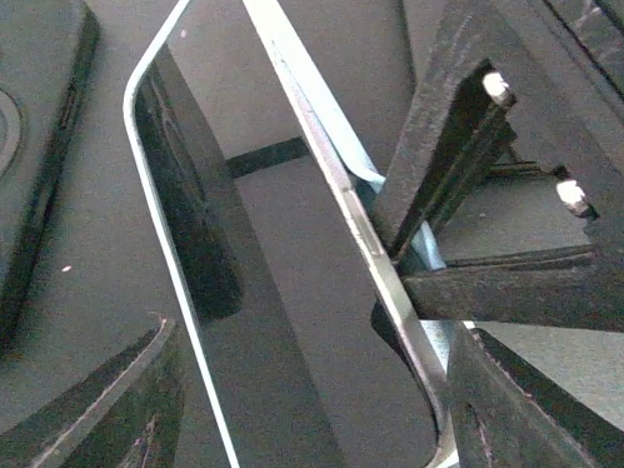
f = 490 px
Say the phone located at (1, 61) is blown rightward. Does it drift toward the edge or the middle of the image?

the middle

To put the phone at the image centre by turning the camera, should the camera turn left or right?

left

